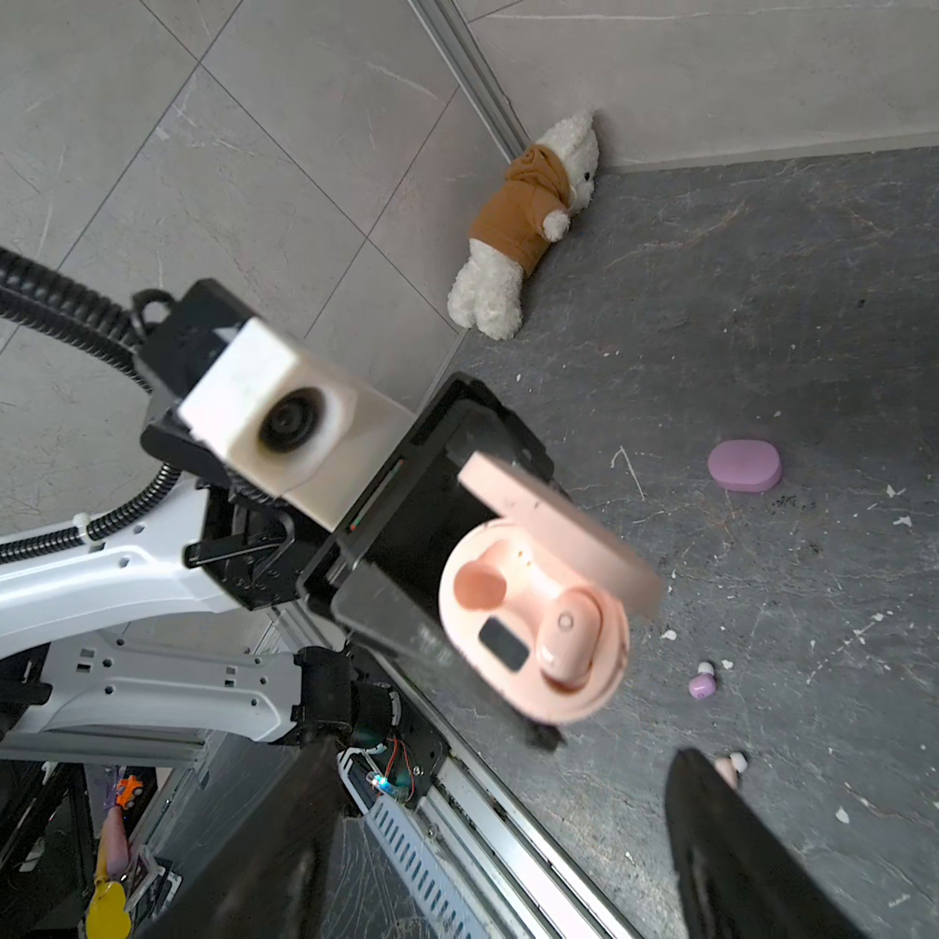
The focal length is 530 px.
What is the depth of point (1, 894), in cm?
89.4
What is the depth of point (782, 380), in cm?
49.4
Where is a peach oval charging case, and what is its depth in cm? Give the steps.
Location: (543, 581)
Endpoints: (460, 541), (625, 668)
Apparent size = √((625 − 460)² + (668 − 541)²) = 208 px
Real size ≈ 5.7 cm
Distance from the camera = focal length × real size / apparent size = 530 × 5.7 / 208 = 14.5 cm
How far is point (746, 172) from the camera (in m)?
0.620
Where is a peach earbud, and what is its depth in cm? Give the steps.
Location: (573, 620)
Endpoints: (538, 629), (596, 643)
Apparent size = √((596 − 538)² + (643 − 629)²) = 60 px
Real size ≈ 1.5 cm
Distance from the camera = focal length × real size / apparent size = 530 × 1.5 / 60 = 13.2 cm
